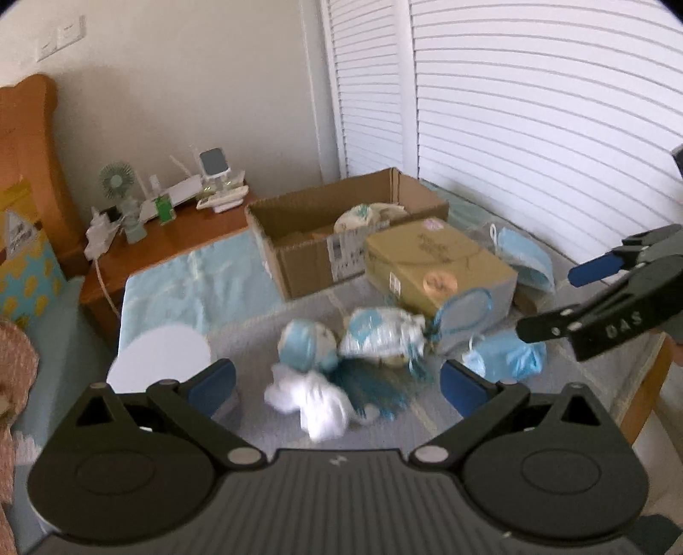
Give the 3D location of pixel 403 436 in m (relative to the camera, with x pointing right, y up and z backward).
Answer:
(0.049, -0.113, -0.219)

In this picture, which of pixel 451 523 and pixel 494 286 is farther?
pixel 494 286

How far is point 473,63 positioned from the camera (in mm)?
378

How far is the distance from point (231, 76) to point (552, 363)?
1033 mm

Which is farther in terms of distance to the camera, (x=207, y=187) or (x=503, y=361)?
(x=207, y=187)

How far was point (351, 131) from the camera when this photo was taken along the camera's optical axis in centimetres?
91.2

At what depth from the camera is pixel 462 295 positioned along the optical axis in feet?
0.788

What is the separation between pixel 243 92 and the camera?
82.0cm

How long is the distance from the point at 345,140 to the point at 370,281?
2.537 feet

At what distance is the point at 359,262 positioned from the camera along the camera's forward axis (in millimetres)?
362

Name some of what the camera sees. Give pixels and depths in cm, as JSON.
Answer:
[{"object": "doll", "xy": [307, 346], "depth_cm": 25.0}]

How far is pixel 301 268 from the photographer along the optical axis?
1.087 ft

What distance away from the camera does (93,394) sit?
0.070 m

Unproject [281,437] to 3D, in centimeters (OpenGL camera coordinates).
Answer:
(-4.5, -12.0, -22.9)

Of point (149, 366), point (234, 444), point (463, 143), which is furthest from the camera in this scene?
point (463, 143)

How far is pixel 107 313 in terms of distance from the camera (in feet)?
1.882

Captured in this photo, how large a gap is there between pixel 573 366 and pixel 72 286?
0.967 metres

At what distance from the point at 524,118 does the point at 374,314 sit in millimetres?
363
